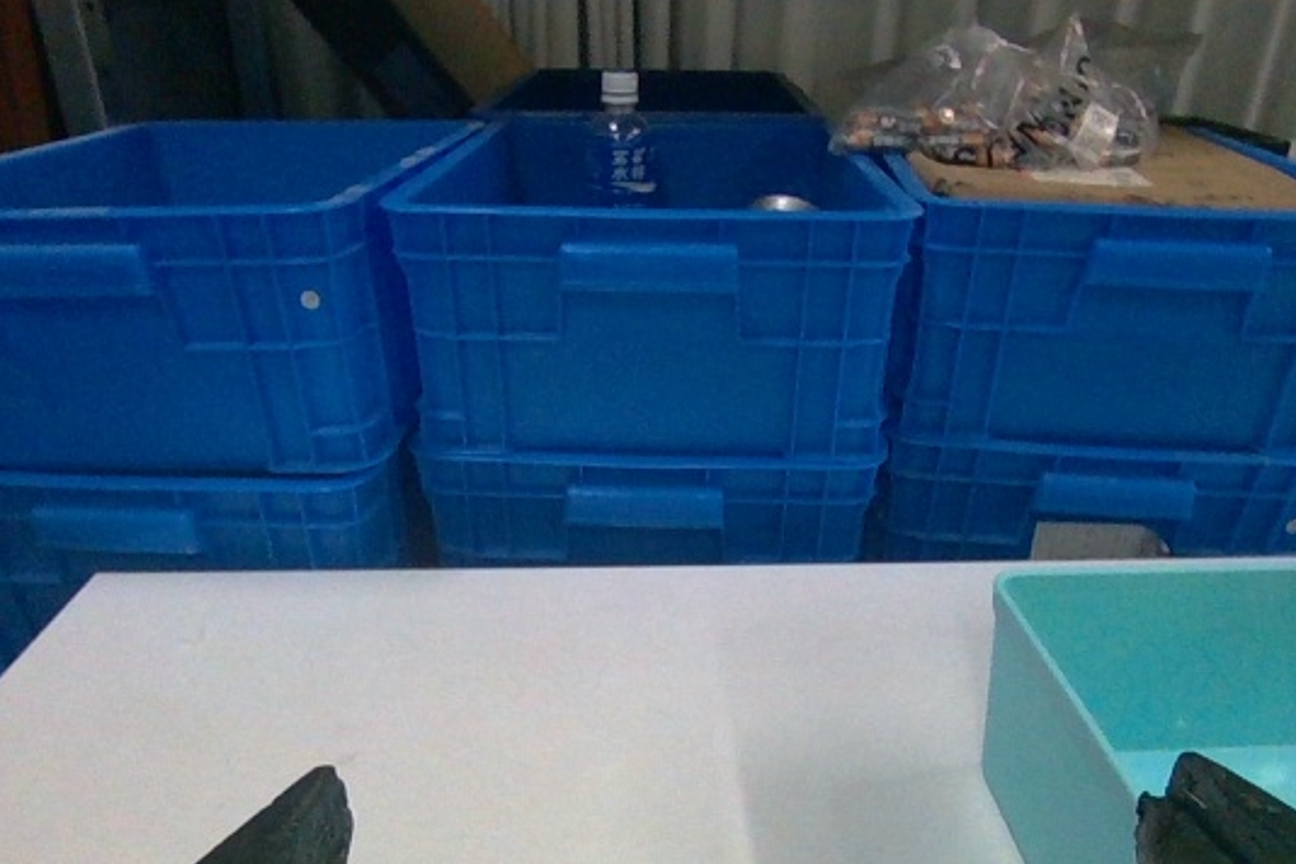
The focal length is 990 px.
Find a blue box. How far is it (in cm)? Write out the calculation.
Location: (702, 326)
Edges: (408, 283), (893, 288)
Size in pixels = sqrt((893 - 408)**2 + (288 - 283)**2) = 485 px
Physical size ~ 28.9 cm
Distance from the camera = focal length * physical size / size in pixels = 990 * 28.9 / 485 = 59.0 cm
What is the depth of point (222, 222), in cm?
52.3
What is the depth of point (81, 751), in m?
0.470
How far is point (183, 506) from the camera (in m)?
0.602
